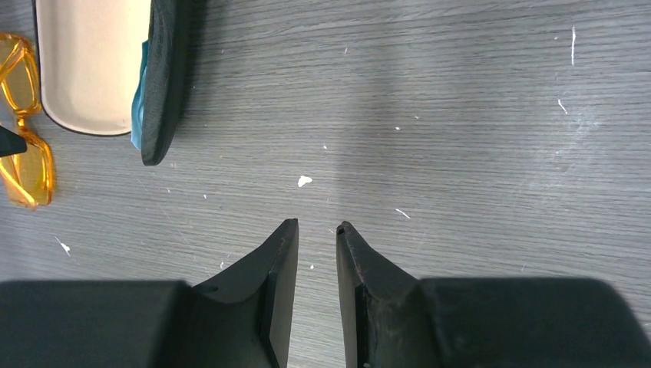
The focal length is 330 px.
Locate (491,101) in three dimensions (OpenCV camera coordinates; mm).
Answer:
(85, -43, 165)

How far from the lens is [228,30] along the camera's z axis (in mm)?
201

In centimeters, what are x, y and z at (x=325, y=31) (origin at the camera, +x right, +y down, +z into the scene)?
(0.2, -8.7, 18.2)

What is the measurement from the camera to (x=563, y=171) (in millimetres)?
164

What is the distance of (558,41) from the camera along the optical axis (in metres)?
0.149

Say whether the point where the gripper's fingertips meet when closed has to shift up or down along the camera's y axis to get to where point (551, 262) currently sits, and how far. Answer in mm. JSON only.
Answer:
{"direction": "down", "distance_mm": 23}

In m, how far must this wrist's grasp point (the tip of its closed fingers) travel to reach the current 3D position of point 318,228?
0.074

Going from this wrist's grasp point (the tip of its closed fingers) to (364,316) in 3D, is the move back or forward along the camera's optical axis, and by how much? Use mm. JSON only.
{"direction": "back", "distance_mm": 91}

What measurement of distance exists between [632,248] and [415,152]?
11.6cm

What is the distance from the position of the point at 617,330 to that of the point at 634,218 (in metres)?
0.179

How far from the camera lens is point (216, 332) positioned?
4.8cm

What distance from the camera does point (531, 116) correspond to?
0.161 meters

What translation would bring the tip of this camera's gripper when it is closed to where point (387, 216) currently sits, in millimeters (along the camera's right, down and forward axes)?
(43, -1, 54)

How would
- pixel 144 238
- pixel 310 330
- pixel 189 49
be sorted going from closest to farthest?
pixel 189 49
pixel 310 330
pixel 144 238

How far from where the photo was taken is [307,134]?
20.4cm

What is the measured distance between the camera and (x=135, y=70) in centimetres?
22.1

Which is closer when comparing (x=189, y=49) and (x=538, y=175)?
(x=538, y=175)

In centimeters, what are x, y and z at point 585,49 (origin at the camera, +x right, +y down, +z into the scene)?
(11.8, -6.2, 14.6)

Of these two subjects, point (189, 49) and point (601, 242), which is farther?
point (189, 49)

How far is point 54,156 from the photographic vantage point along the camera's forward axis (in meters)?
0.294

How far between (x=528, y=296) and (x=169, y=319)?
0.119 feet

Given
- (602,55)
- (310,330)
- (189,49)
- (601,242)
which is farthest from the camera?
(310,330)

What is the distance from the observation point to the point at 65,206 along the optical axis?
0.310 metres

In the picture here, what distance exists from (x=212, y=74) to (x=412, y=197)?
0.149m

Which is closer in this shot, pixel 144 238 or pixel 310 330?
pixel 310 330

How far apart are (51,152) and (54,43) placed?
12.1 cm
